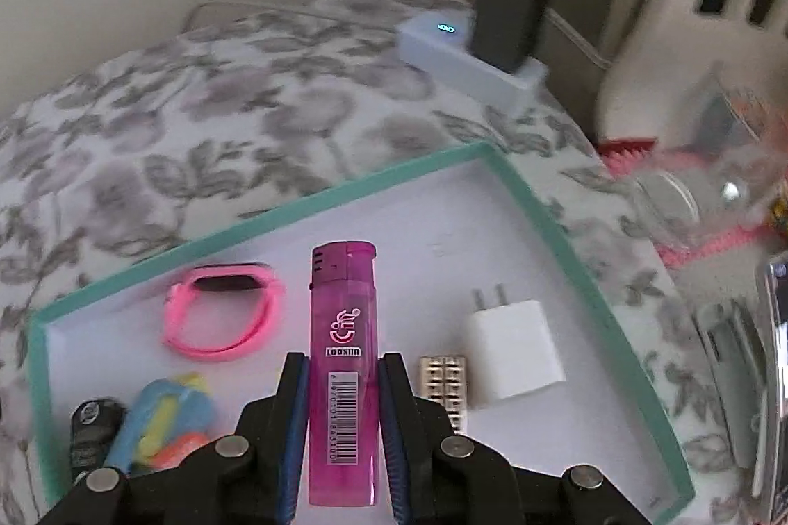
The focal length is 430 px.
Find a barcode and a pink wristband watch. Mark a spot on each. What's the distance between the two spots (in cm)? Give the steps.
Barcode: pixel (340, 382), depth ≈ 12.0 cm
Pink wristband watch: pixel (247, 276), depth ≈ 21.7 cm
Difference across the image ≈ 5.3 cm
Depth difference = 21.7 − 12.0 = 9.7 cm
Total distance = √(difference across the image² + depth difference²) = √(5.3² + 9.7²) = 11.1 cm
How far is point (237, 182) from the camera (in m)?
0.275
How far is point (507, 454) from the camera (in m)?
0.178
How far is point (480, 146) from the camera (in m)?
0.236
